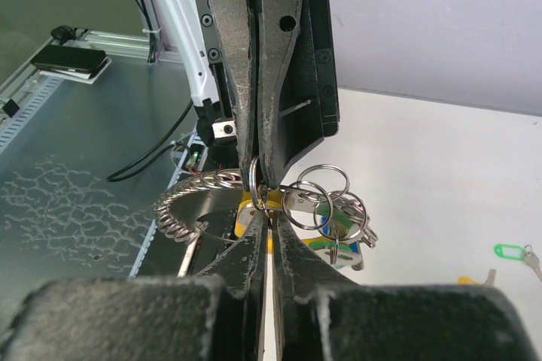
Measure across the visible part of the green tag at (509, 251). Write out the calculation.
Actual size ~ 4.4 cm
Edges: (494, 250), (522, 253)
Size in the image = sqrt((522 - 494)**2 + (253 - 250)**2) = 28 px
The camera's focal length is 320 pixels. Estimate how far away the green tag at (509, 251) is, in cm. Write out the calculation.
Depth = focal length * actual size / size in the image = 320 * 4.4 / 28 = 50.3 cm
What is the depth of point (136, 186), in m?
0.56
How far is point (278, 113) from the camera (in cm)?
14.8
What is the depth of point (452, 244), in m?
0.51
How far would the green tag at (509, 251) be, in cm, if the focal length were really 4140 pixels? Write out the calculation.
Depth = focal length * actual size / size in the image = 4140 * 4.4 / 28 = 650.6 cm
